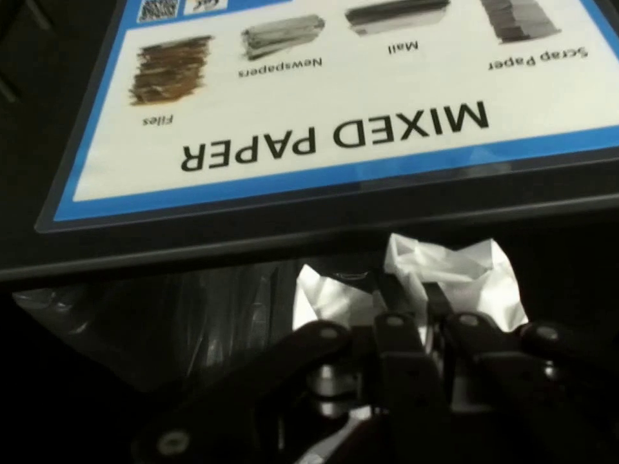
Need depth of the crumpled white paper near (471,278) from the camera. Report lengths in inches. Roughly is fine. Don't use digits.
Six inches.
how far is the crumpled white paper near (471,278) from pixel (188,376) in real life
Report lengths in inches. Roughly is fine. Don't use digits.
Fifteen inches.
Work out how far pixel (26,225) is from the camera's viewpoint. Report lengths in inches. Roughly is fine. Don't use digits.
Nine inches.
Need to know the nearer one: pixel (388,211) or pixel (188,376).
Pixel (388,211).
